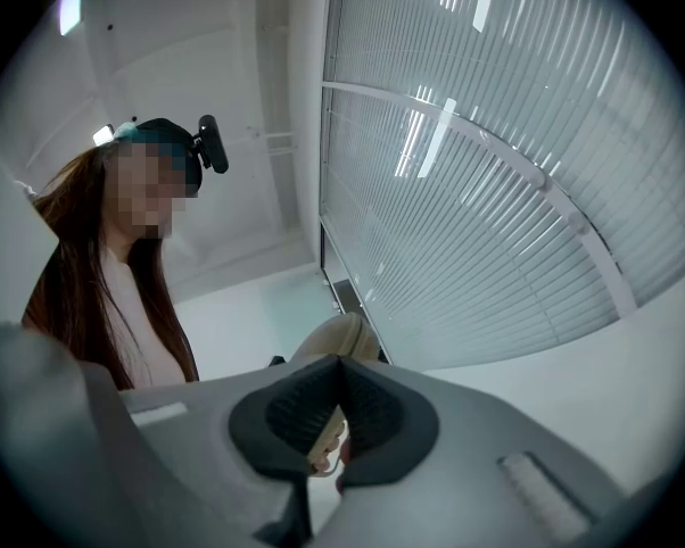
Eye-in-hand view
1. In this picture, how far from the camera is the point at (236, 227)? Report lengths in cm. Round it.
232 cm
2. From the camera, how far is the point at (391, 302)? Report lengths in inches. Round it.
32 in
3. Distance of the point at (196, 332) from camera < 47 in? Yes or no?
No
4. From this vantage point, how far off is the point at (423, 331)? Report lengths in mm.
639 mm
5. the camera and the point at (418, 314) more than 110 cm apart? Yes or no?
No
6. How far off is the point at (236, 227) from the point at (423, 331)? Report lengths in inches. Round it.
108 in
